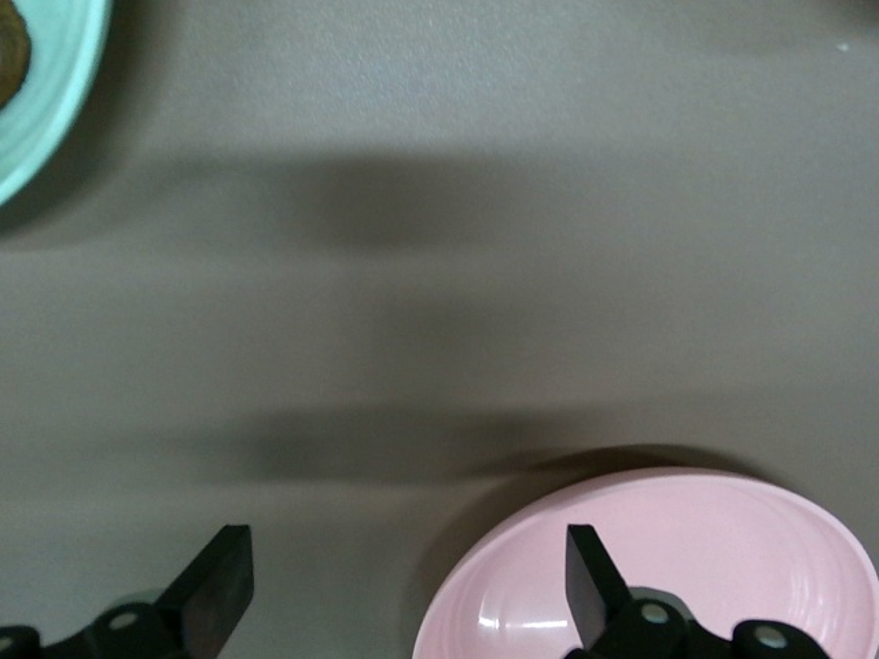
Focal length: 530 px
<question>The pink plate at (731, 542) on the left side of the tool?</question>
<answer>No</answer>
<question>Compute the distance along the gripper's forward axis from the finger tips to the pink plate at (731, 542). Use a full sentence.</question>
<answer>The forward offset of the pink plate at (731, 542) from the gripper's fingertips along the gripper's pointing direction is 6.2 cm.</answer>
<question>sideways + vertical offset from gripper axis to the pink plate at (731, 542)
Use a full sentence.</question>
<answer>The gripper should go 13.5 cm to the right and 3.4 cm down.</answer>
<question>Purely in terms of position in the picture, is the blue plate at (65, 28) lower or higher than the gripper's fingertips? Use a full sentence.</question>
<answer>The blue plate at (65, 28) is higher in the picture.</answer>
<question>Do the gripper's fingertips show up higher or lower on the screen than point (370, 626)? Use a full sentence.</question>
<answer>In the shot, the gripper's fingertips appear higher than point (370, 626).</answer>
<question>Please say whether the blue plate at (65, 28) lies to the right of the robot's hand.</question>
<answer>No</answer>
